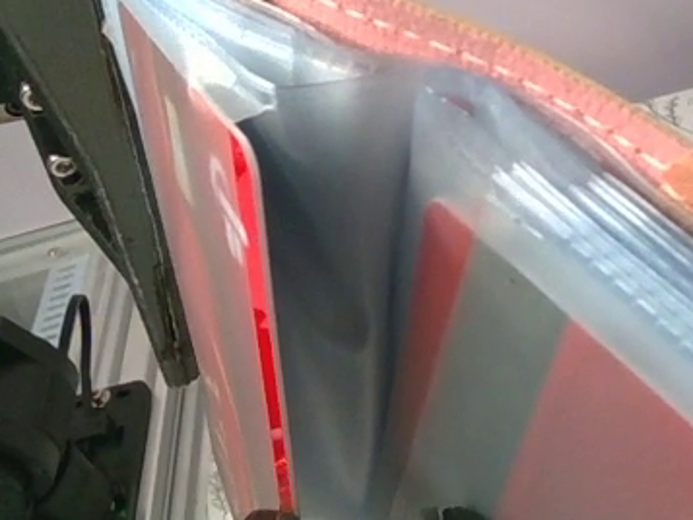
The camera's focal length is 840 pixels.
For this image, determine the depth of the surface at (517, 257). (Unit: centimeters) The depth is 7.5 centimeters.
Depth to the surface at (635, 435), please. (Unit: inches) Roughly 2.8 inches.
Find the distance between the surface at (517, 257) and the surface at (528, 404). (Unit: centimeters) ~1.6 centimeters
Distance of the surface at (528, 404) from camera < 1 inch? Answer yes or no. no
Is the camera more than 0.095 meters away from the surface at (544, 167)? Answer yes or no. no
